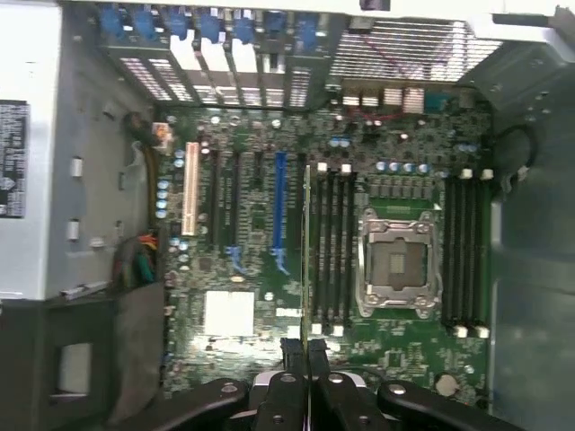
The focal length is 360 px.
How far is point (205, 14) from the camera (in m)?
0.21
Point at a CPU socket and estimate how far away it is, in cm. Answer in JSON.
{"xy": [396, 251], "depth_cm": 33.7}
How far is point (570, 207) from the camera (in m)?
0.25
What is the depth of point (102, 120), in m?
0.24
